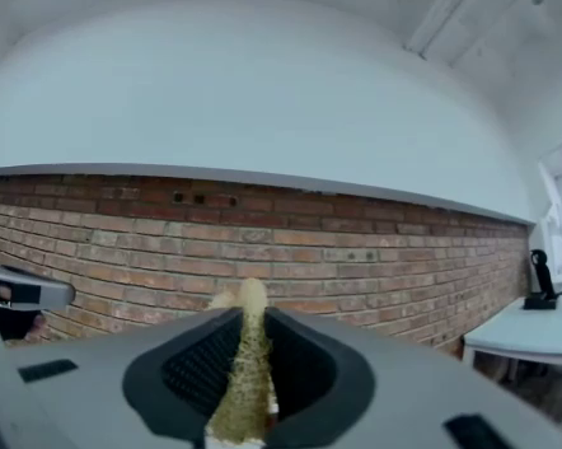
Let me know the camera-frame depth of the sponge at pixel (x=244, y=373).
0.094 m
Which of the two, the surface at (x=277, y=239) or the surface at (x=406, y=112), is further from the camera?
the surface at (x=406, y=112)
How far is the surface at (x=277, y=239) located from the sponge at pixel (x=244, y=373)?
0.566 m
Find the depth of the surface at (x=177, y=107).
0.527 m
